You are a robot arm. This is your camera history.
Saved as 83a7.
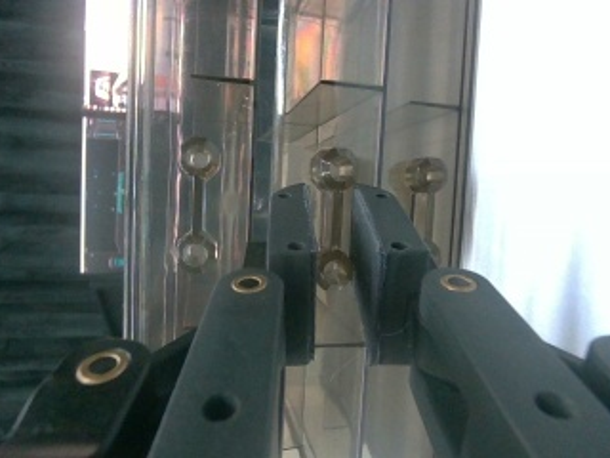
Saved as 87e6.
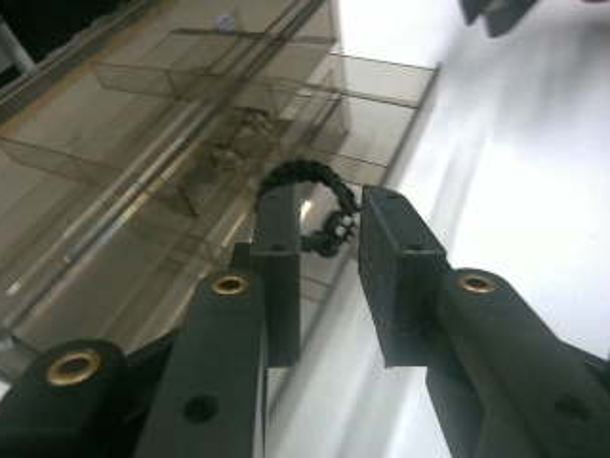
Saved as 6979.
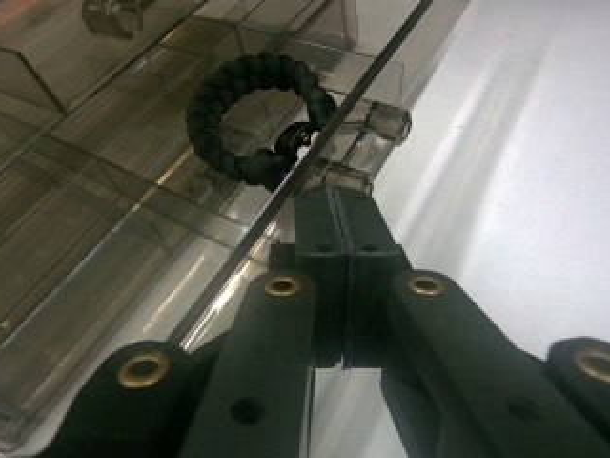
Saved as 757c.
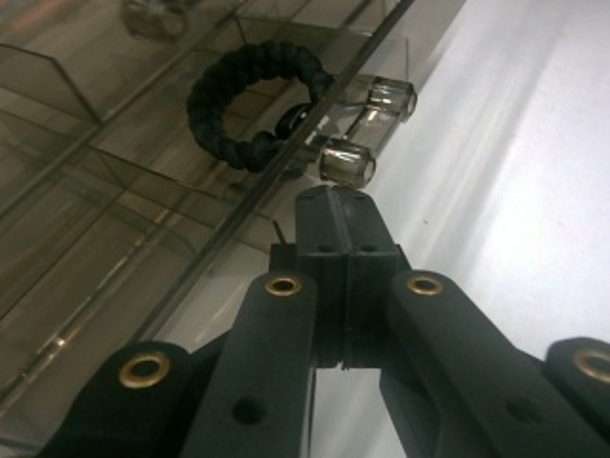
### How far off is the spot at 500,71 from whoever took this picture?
7.5 in

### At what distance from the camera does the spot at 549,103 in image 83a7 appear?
4.2 in

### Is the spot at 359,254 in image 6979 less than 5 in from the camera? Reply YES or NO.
YES

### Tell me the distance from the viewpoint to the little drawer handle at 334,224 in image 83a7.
4.2 in

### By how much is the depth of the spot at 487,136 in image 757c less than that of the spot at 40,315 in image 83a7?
67.5 in

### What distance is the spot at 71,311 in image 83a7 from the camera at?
75.6 in

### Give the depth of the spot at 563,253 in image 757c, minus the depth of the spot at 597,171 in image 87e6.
-4.4 in

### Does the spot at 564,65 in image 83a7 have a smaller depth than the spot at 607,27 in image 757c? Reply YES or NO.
YES

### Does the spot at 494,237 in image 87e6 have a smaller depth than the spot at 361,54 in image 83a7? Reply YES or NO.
NO

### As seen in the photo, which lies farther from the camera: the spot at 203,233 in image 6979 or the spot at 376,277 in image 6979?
the spot at 203,233 in image 6979

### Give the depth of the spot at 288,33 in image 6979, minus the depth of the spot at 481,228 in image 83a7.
1.6 in

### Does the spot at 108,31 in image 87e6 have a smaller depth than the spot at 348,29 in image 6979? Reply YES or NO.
NO

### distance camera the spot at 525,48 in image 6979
8.0 in

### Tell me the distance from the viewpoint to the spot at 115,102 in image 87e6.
10.1 in

